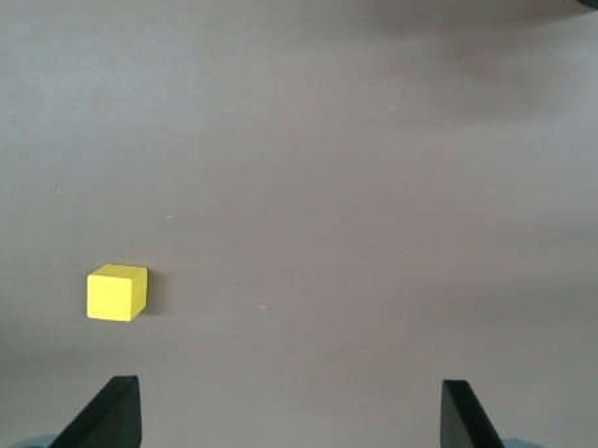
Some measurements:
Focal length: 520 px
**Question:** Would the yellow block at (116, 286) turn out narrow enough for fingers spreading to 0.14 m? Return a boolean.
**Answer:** True

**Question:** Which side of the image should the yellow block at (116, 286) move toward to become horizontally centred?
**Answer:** right

